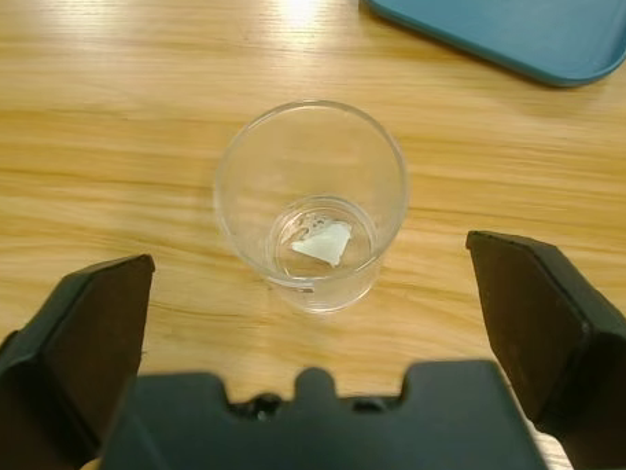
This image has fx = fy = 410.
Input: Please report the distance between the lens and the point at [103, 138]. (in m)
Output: 0.270 m
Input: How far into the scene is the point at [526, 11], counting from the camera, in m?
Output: 0.267 m
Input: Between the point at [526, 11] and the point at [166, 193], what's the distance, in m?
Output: 0.247 m
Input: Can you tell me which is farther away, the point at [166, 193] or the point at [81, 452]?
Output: The point at [166, 193]
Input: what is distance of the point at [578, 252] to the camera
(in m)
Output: 0.217 m
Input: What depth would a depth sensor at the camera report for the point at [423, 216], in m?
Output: 0.232 m
